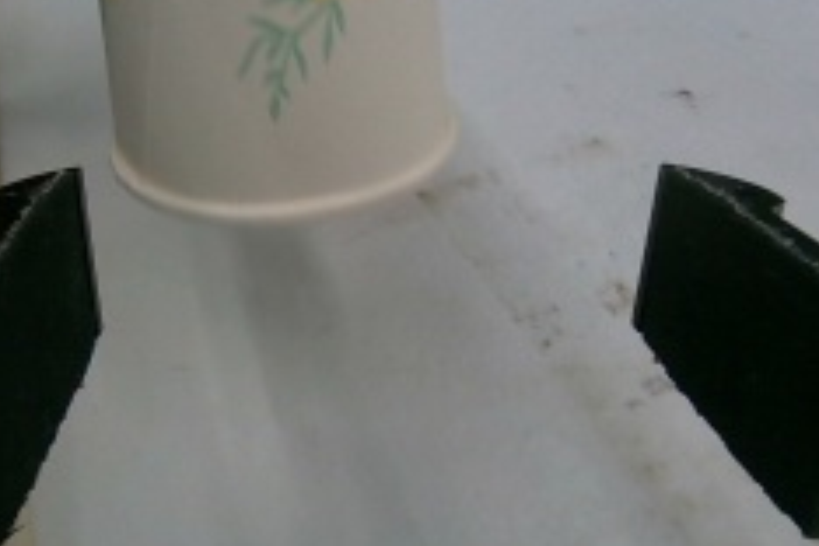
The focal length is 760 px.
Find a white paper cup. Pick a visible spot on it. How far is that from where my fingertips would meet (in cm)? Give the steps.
Where the fingertips would meet: pixel (367, 299), depth ≈ 11.2 cm
White paper cup: pixel (285, 124), depth ≈ 12.9 cm
Forward = object depth - fingertip depth = 12.9 - 11.2 = 1.7 cm
Right of the fingertips ≈ -1.3 cm
Down from the fingertips ≈ -2.9 cm
Total distance = sqrt(forward^2 + right^2 + down^2) = sqrt(1.7^2 + (-1.3)^2 + (-2.9)^2) = 3.6 cm
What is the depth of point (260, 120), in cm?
12.9
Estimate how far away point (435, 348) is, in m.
0.216
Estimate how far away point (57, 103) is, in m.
0.327
